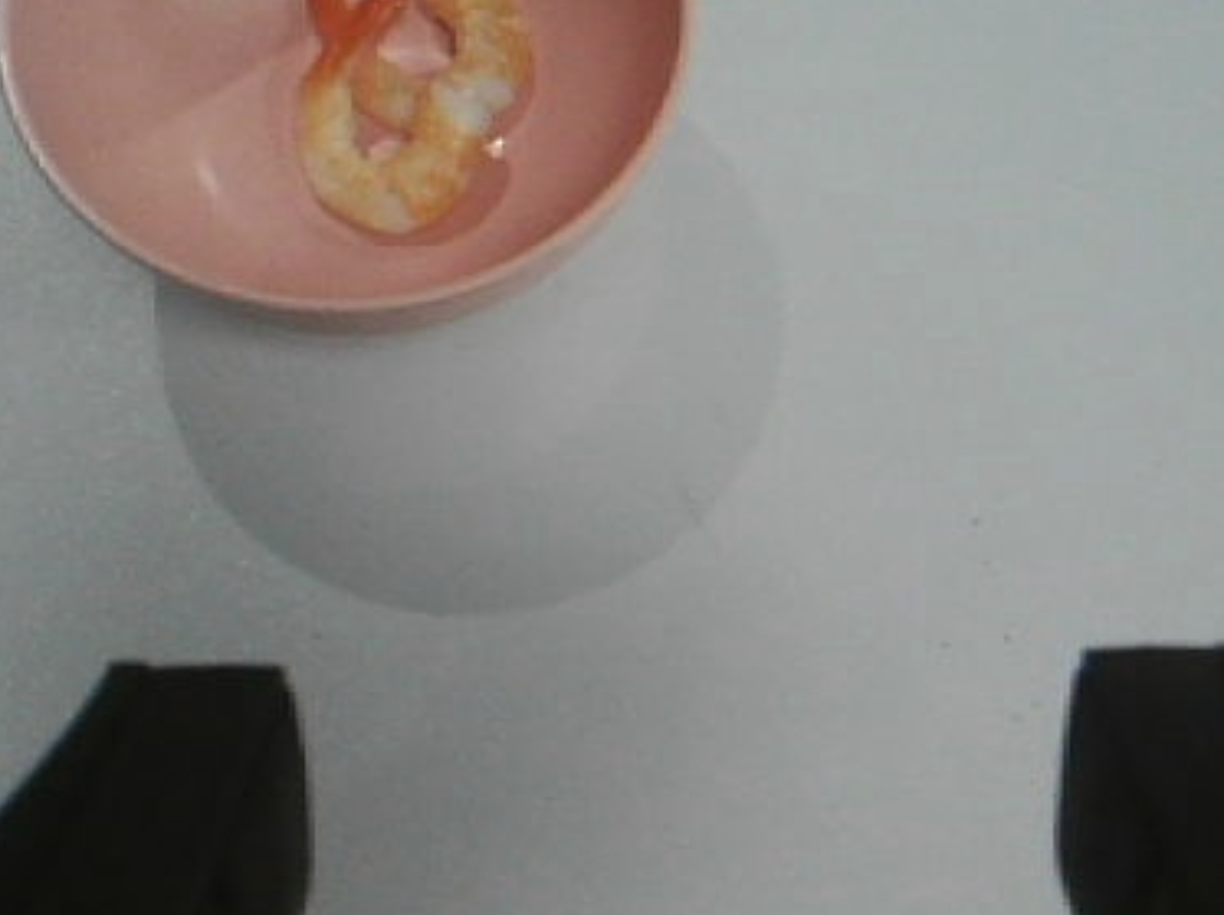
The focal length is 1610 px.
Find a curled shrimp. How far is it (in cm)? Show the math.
Pixel: (388, 188)
Edges: (304, 89), (517, 98)
Span in pixels = √((517 - 304)² + (98 - 89)²) = 213 px
Physical span ≈ 4.8 cm
Distance from the camera = focal length × physical span / span in pixels = 1610 × 4.8 / 213 = 36.3 cm
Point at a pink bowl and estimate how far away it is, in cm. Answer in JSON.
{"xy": [155, 40], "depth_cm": 35.1}
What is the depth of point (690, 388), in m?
0.356
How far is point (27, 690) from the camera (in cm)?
32.2
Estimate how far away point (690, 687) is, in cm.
33.2
